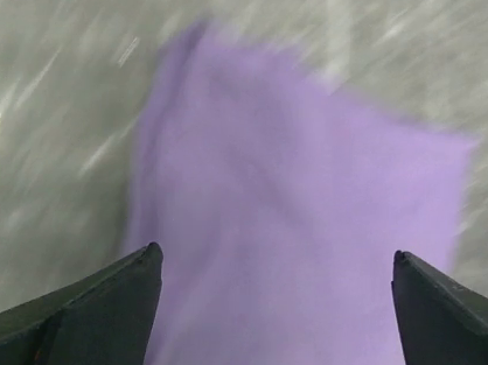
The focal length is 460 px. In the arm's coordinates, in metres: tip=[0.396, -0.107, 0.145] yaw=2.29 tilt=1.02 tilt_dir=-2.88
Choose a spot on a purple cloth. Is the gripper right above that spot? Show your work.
Purple cloth: pixel (280, 192)
Spot straight below the gripper: (148, 232)
Error right in the image ≈ 0.087 m
Error up in the image ≈ 0.023 m
Image right, in the arm's axes = (cos(yaw), sin(yaw)) = (cos(2.29), sin(2.29)) = (-0.659, 0.752)
Image up, in the arm's axes = (-sin(yaw), cos(yaw)) = (-0.752, -0.659)
Move = error right × image right + error up × image up = 0.087 × (-0.659, 0.752) + 0.023 × (-0.752, -0.659) = (-0.075, 0.050) m
Target = tip + move = (0.396, -0.107) + (-0.075, 0.050) = (0.321, -0.057) m
Length of the move = √((-0.075)² + 0.050²) = 0.090 m
Lined up (within 0.02 m)? 0.090 ≥ 0.02, so no
